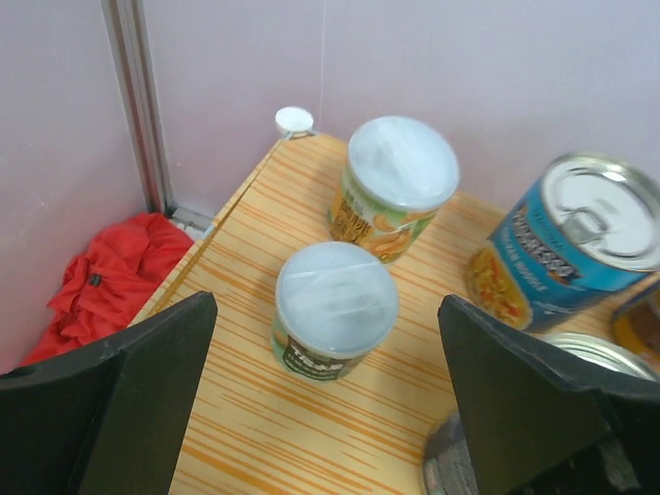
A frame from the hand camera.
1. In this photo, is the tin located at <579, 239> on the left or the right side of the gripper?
right
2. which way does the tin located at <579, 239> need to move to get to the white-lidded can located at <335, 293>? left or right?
left
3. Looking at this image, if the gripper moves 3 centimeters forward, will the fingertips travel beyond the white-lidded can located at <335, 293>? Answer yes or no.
no
